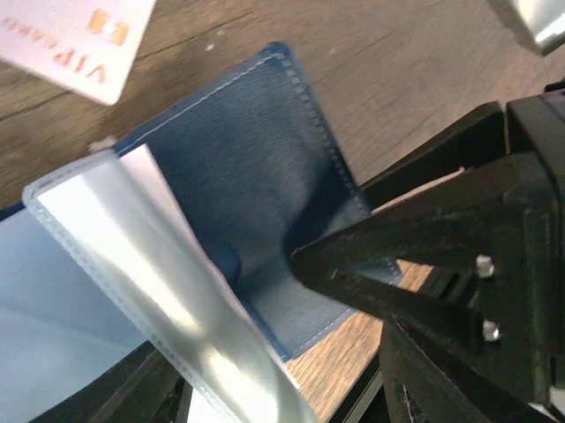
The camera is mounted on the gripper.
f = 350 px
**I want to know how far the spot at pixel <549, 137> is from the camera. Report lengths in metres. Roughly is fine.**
It's about 0.08 metres away.

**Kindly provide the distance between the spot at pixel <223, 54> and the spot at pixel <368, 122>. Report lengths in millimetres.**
About 89 millimetres apart.

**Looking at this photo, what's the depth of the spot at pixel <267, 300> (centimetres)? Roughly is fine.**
Roughly 13 centimetres from the viewpoint.

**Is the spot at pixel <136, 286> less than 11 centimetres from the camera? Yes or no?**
Yes.

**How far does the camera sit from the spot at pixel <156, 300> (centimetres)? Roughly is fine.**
The camera is 8 centimetres from the spot at pixel <156, 300>.

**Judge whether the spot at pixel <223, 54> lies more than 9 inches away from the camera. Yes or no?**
No.

